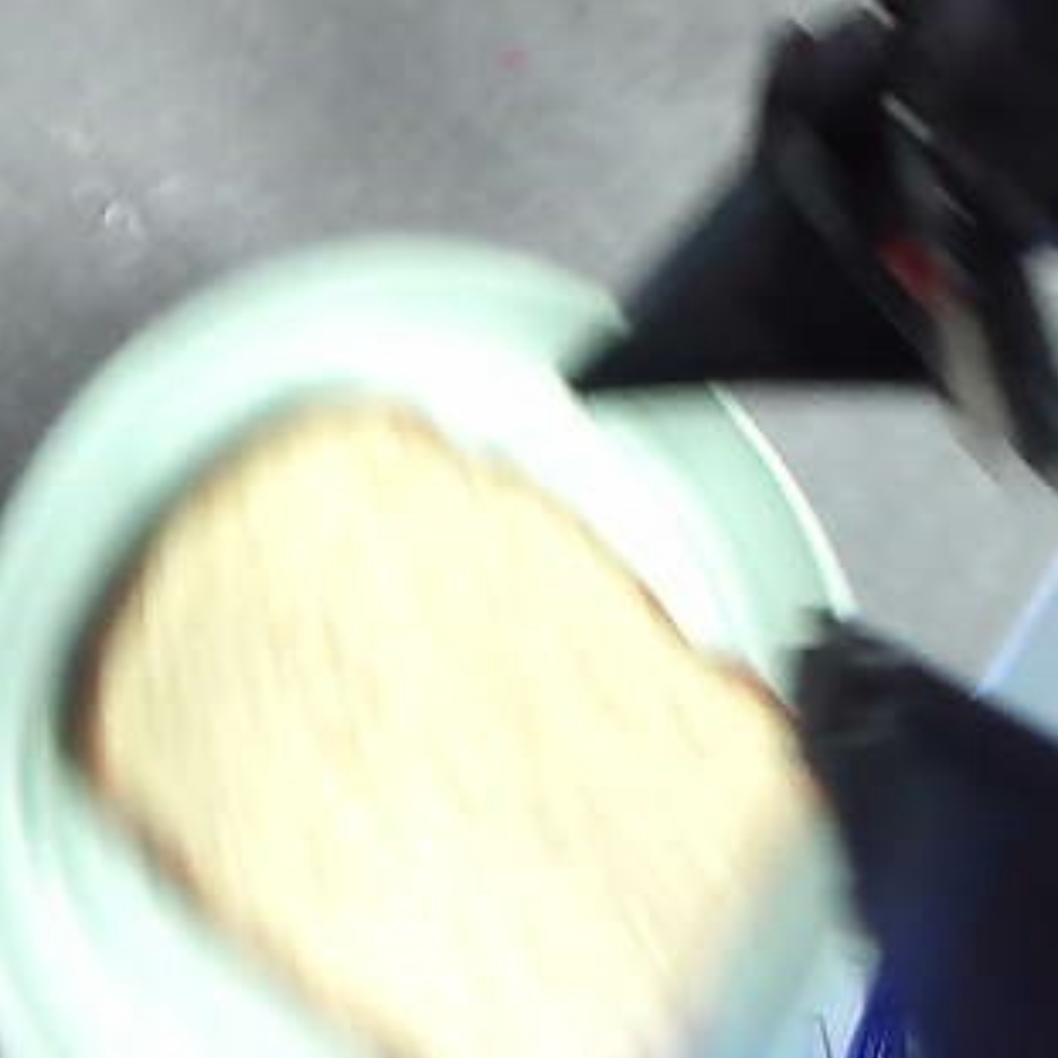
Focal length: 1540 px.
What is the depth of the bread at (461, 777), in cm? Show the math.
Actual span ≈ 12.0 cm
Edge pixels: (164, 526), (714, 991)
Span in the image = √((714 - 164)² + (991 - 526)²) = 720 px
Distance from the camera = focal length × actual span / span in the image = 1540 × 12.0 / 720 = 25.7 cm
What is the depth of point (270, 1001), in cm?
25.6
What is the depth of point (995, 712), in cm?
11.0
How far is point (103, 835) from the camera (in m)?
0.264
